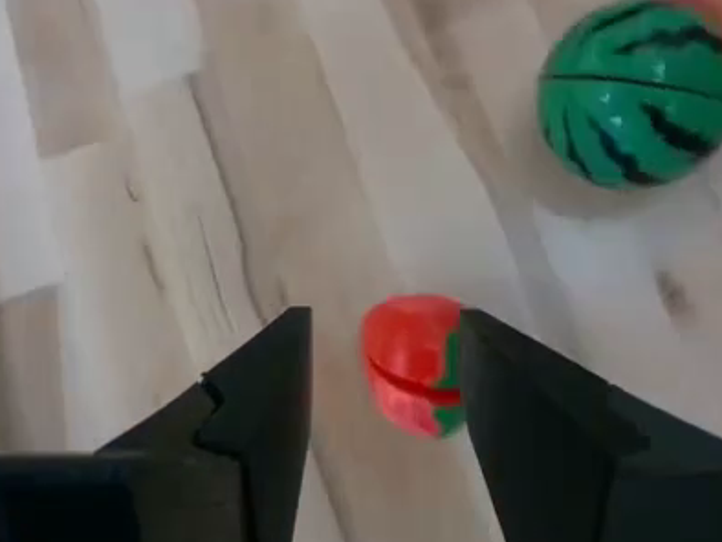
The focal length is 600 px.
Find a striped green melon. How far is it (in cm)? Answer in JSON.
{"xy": [640, 77], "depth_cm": 17.3}
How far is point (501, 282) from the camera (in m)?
0.225
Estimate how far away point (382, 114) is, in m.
0.243
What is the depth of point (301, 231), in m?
0.239
